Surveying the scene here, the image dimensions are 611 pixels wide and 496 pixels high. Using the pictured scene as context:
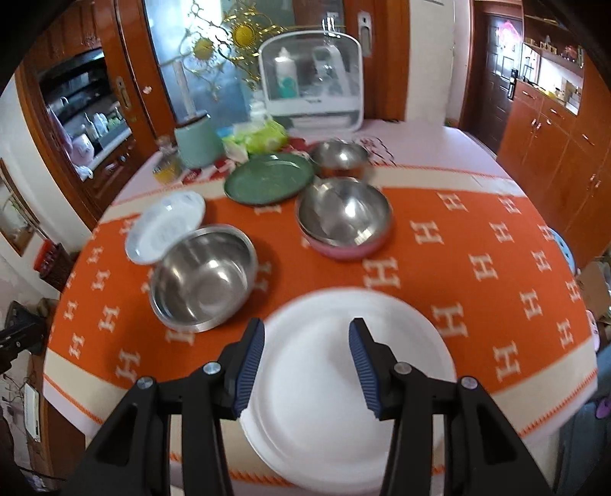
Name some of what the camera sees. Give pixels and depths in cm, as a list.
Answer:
- patterned white plate [165, 226]: 38.9 cm
- large steel bowl [204, 276]: 31.4 cm
- plain white plate [343, 385]: 21.4 cm
- green plate [269, 177]: 44.2 cm
- pink bowl [345, 217]: 31.1 cm
- small steel bowl [338, 154]: 40.8 cm

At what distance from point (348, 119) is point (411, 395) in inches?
25.14

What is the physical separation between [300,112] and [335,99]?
94mm

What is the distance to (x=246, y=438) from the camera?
0.190 metres

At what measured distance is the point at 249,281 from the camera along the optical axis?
0.816 ft

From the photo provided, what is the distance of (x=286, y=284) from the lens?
301 millimetres

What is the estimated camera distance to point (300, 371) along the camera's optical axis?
0.742ft

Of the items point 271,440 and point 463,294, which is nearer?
point 271,440

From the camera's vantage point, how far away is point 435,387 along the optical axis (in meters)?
0.068

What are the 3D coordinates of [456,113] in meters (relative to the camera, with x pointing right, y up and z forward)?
(2.094, 2.074, 2.241)

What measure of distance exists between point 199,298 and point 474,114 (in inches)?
144.95

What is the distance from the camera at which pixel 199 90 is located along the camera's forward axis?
0.563m

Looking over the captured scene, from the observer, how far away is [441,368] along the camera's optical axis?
198mm

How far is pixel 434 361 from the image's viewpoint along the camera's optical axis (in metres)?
0.205

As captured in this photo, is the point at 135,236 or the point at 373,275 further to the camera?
the point at 135,236

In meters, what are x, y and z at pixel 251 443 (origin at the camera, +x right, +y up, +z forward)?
(-0.054, -0.177, 0.172)

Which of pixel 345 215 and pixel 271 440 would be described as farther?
pixel 345 215

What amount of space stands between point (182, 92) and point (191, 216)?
0.458 meters
